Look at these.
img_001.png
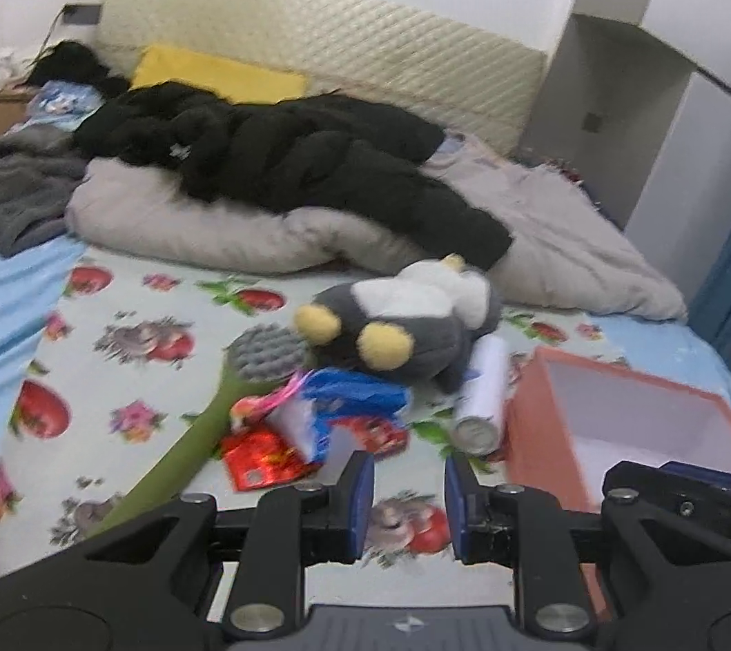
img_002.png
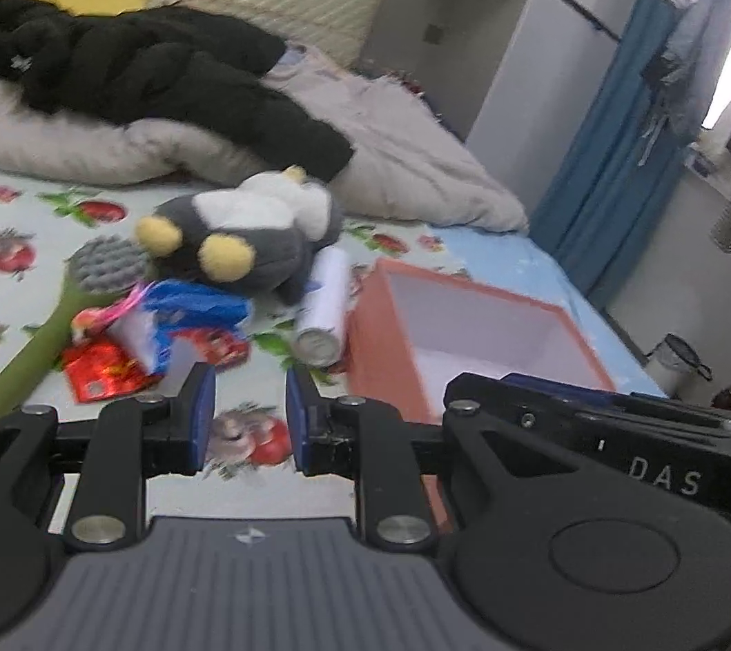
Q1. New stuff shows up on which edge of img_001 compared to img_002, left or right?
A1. left

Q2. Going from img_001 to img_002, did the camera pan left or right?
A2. right

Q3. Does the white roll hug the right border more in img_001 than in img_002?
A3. yes

